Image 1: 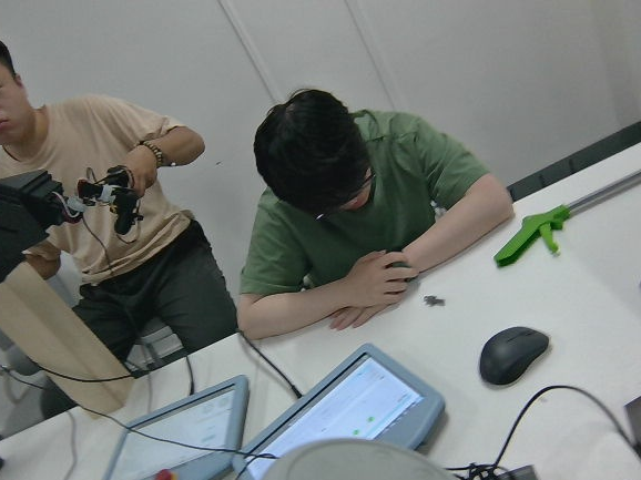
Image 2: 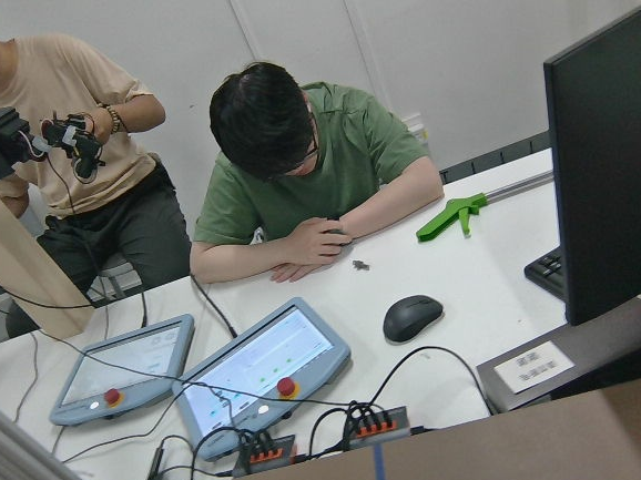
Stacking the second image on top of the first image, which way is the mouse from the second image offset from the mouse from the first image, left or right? left
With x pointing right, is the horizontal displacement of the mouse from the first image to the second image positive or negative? negative
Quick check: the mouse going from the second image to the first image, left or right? right
